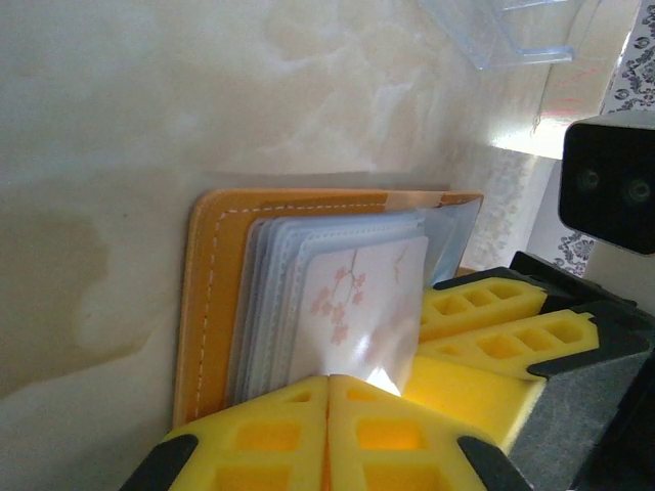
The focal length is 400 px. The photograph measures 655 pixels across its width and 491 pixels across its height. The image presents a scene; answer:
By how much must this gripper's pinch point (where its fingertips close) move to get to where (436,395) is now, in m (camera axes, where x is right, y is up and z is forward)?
(0.033, -0.009, 0.024)

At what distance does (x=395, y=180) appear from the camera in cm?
12.3

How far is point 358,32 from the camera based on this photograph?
3.30 inches

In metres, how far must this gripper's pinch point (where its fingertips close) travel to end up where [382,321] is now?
0.024

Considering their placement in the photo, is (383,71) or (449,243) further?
(449,243)

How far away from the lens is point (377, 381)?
0.108 m

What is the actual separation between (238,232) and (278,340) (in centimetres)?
2.3

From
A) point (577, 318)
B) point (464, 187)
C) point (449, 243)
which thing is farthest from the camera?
point (464, 187)

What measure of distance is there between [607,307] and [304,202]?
4.65 inches

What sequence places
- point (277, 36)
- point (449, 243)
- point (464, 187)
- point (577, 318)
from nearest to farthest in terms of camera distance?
point (277, 36), point (577, 318), point (449, 243), point (464, 187)

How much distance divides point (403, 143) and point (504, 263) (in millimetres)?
328

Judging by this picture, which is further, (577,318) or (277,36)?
(577,318)

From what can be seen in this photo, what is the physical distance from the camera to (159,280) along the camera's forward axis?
62 millimetres

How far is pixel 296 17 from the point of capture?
6.8 cm

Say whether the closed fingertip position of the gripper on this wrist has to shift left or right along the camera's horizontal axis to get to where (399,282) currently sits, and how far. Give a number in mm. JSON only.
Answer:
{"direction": "right", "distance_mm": 20}

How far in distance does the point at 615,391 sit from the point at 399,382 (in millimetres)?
65

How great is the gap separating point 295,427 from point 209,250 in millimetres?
34

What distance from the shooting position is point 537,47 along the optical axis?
0.224 m

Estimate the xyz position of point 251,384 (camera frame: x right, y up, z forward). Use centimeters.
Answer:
(-1.3, -2.6, 7.7)

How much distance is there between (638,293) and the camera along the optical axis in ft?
0.484

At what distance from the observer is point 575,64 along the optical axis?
0.893 feet

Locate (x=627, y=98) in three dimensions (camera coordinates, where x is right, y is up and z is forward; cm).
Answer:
(39.0, 19.1, 50.5)

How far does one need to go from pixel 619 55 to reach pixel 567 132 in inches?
6.88

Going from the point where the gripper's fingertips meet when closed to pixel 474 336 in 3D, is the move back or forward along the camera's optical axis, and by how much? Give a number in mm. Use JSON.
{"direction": "forward", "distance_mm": 31}

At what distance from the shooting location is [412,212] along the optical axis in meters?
0.116

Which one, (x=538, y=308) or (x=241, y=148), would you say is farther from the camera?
(x=538, y=308)

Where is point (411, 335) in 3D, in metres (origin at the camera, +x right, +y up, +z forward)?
(0.027, -0.025, 0.118)
